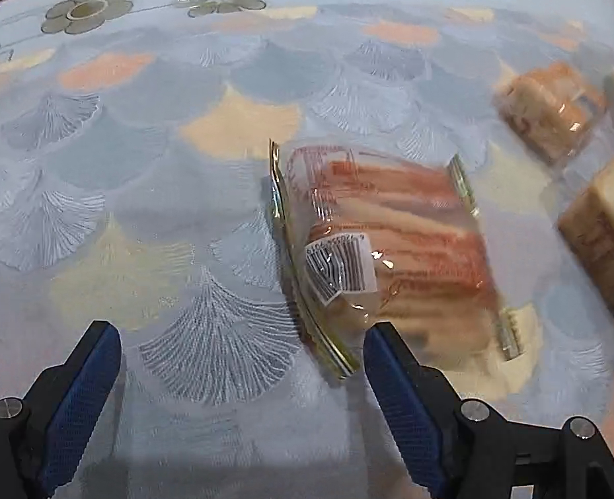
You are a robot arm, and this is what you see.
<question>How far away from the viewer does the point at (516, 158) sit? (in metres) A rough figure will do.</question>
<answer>0.20 metres</answer>
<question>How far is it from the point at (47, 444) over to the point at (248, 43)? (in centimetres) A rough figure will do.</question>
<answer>22 centimetres</answer>
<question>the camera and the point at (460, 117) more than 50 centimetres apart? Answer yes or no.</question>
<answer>No</answer>
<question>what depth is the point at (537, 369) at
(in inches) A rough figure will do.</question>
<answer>6 inches</answer>
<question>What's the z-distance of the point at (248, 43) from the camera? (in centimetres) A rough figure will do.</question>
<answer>22 centimetres</answer>
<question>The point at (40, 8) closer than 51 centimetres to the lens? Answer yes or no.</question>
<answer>Yes</answer>
